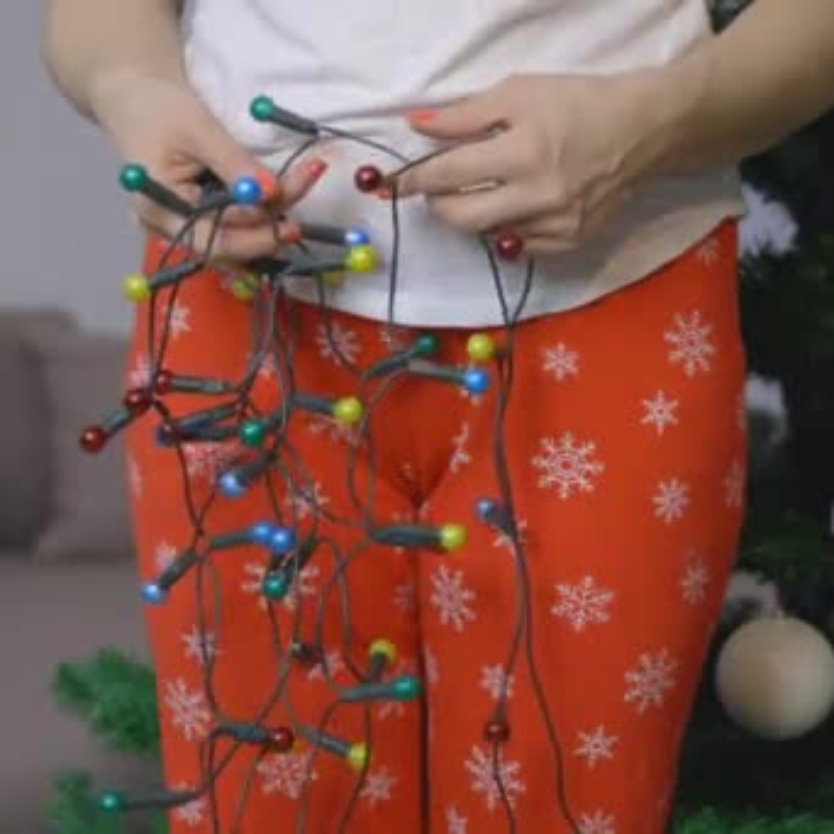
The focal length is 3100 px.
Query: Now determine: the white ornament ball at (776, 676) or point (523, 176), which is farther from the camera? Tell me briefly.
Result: The white ornament ball at (776, 676) is further away.
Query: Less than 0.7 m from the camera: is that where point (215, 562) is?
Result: no
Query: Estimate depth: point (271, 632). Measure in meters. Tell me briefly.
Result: Roughly 1.38 m.
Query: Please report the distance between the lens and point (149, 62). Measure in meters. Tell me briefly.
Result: 1.39 m from the camera.
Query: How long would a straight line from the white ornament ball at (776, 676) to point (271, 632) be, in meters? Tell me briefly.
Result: Around 0.44 m.
